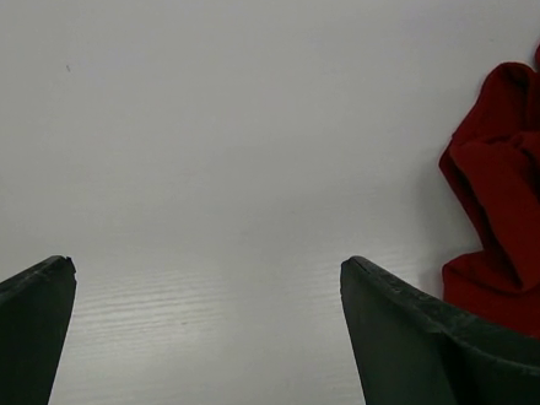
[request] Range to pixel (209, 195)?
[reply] 35.8 centimeters
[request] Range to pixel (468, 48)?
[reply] 42.2 centimeters
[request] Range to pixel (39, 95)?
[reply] 37.0 centimeters
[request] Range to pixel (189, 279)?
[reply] 33.7 centimeters
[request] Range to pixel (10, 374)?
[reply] 10.1 centimeters
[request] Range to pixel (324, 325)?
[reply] 33.7 centimeters
